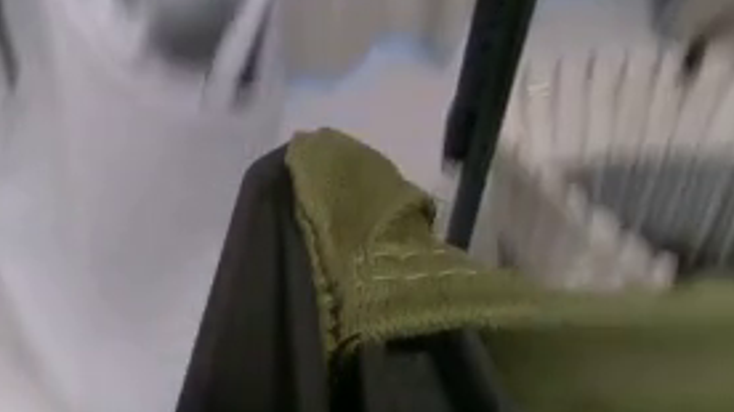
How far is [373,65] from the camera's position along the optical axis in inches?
62.34

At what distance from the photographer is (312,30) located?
4.715 feet

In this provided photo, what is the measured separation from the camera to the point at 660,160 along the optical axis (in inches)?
40.79

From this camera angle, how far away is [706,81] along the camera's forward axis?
0.95m

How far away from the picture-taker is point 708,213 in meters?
1.08
